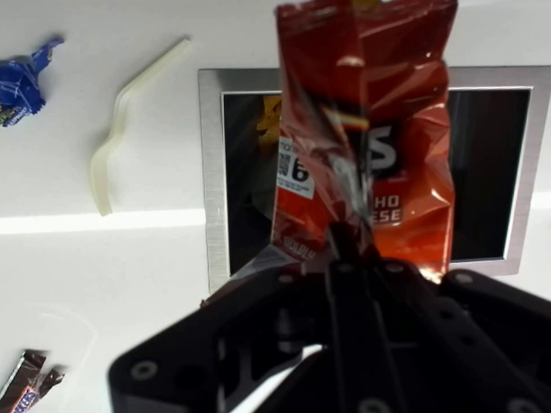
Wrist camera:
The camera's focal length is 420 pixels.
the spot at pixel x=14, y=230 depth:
12.8 inches
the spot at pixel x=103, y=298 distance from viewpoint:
13.8 inches
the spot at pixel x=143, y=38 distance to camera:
11.8 inches
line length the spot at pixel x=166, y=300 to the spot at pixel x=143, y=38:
8.3 inches
